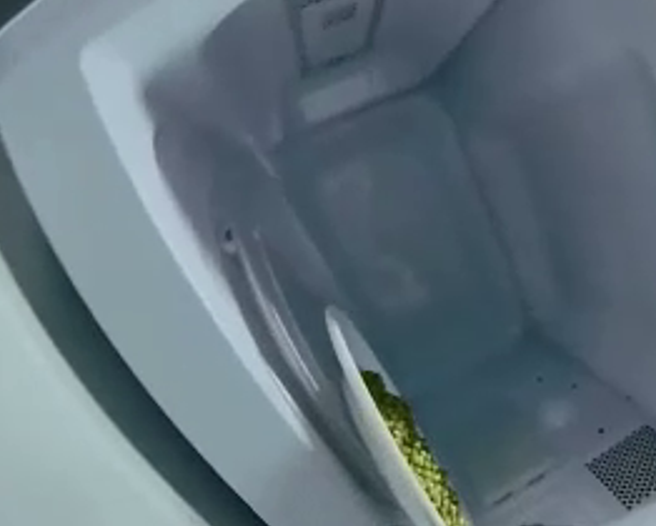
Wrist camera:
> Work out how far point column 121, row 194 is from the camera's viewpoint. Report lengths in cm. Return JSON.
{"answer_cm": 10.1}
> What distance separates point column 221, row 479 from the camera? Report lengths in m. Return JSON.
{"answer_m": 0.125}
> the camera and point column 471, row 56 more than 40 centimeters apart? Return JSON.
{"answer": false}
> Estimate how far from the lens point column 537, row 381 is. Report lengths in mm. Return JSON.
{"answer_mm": 281}
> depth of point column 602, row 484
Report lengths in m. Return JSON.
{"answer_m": 0.158}
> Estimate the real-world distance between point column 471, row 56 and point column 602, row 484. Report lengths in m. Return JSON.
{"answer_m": 0.300}
